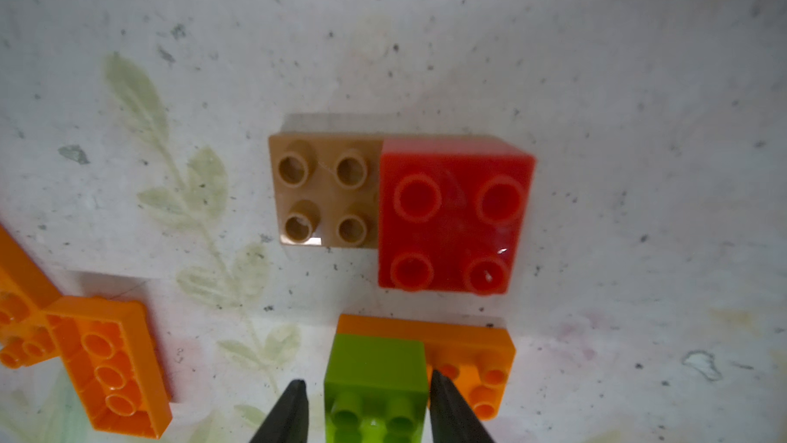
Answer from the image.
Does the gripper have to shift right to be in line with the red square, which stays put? Yes.
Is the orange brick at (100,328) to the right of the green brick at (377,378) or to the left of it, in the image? left
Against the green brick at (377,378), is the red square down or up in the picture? up
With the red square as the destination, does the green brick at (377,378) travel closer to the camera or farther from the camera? closer
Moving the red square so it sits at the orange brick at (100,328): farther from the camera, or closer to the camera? farther
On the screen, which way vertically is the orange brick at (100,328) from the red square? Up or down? down
